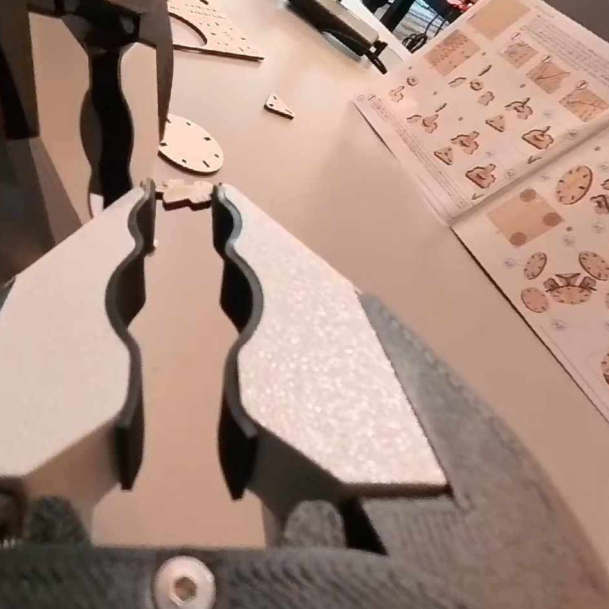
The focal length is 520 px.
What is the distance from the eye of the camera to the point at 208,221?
273 mm

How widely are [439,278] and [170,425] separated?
25.4 cm

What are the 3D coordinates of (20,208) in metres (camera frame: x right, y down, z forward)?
(-0.122, -0.041, 0.198)

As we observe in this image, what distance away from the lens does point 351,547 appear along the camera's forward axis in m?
0.070

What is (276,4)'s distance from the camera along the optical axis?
61.2 centimetres

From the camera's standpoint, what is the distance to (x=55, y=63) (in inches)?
6.00

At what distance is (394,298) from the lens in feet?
1.117

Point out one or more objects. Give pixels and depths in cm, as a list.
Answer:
- instruction sheet (570, 217): 42.7 cm
- punched wooden sheet (210, 24): 43.7 cm
- small wedge (279, 106): 41.4 cm

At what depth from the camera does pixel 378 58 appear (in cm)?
70.8

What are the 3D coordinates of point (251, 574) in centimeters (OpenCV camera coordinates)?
(-0.6, 2.6, 5.5)

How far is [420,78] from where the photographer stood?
0.510 metres

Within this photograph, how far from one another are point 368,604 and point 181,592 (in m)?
0.018

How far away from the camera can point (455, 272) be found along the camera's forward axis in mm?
416
